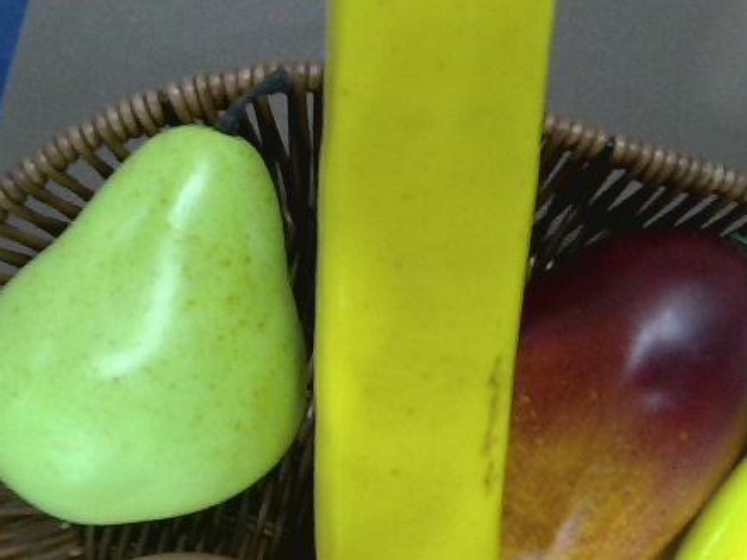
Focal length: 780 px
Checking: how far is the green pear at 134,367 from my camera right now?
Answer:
About 6.2 inches
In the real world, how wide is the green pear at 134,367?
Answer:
About 3.2 inches
